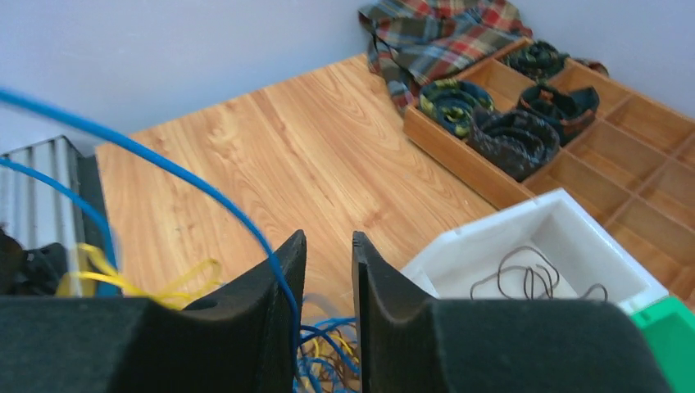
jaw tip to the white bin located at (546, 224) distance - 12.0 in
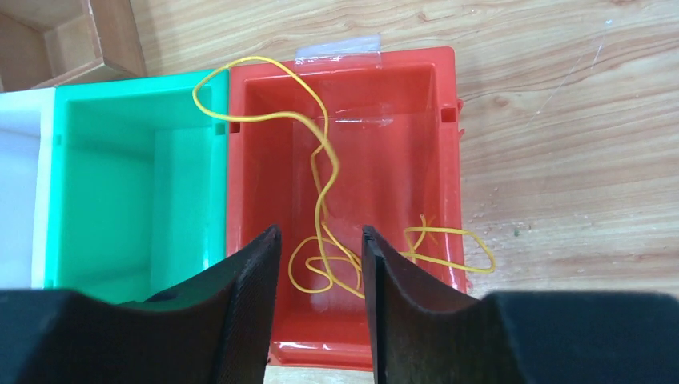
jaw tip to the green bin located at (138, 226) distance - 7.5 in
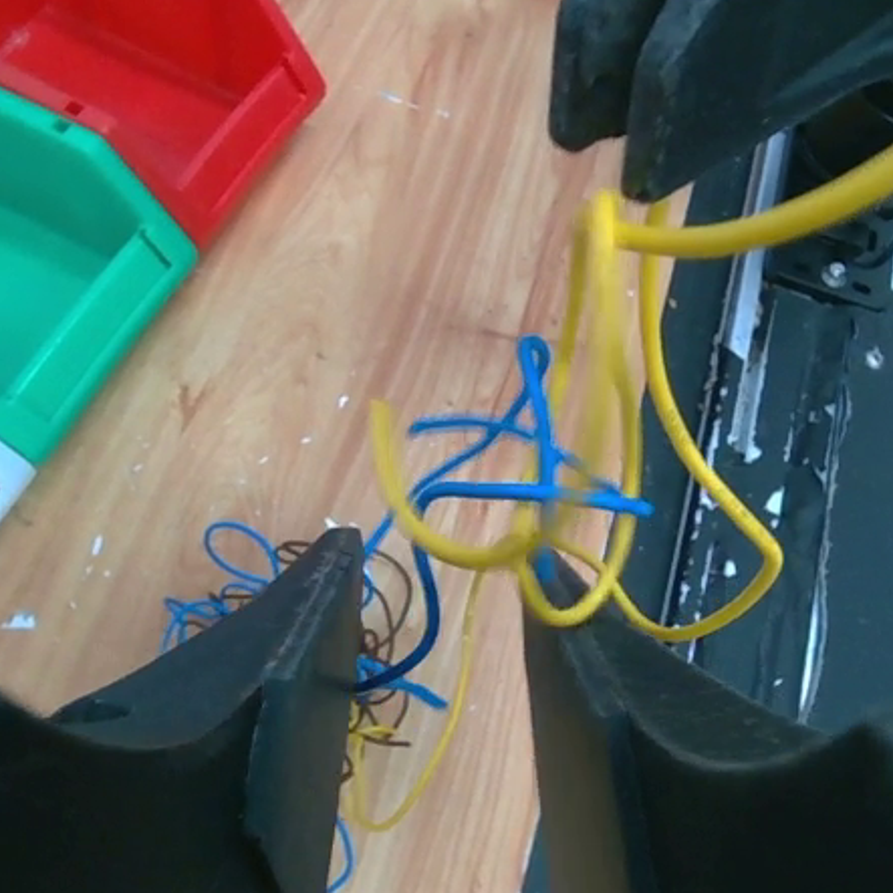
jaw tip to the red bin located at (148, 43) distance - 16.6 in
